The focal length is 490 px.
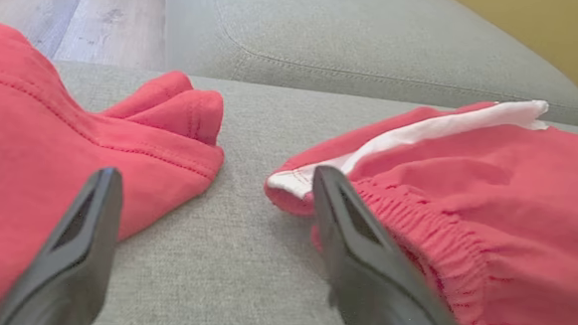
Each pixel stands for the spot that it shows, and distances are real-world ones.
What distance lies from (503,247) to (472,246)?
1.3cm

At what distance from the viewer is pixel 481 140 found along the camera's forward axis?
31.5cm

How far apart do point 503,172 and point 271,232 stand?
0.140 meters

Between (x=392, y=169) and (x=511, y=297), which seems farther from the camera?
(x=392, y=169)

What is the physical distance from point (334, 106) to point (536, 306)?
214mm

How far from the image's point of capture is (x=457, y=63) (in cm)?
65.7

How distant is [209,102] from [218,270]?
8.6 centimetres

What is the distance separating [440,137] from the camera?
28.9 centimetres

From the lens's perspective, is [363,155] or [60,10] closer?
[363,155]

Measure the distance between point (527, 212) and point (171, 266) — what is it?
0.143 metres

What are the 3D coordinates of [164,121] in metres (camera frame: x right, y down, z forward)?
(-0.061, -0.020, 0.232)

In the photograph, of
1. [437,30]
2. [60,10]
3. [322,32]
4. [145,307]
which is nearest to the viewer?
[145,307]

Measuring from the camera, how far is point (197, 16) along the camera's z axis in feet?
2.298

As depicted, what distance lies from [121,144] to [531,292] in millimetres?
166

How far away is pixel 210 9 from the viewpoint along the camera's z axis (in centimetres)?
66.6

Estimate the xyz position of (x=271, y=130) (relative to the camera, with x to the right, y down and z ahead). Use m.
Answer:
(-0.012, -0.020, 0.306)

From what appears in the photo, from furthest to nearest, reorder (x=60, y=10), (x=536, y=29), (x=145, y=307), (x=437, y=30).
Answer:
1. (x=60, y=10)
2. (x=536, y=29)
3. (x=437, y=30)
4. (x=145, y=307)

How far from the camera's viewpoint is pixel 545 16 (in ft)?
2.904

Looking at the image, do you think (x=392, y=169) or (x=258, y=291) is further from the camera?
(x=392, y=169)

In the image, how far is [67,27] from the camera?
1253 millimetres

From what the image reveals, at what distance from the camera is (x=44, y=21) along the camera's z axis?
1247mm

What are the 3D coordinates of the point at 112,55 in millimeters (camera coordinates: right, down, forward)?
(-447, -274, 1184)

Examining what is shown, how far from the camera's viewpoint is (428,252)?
17.2 centimetres
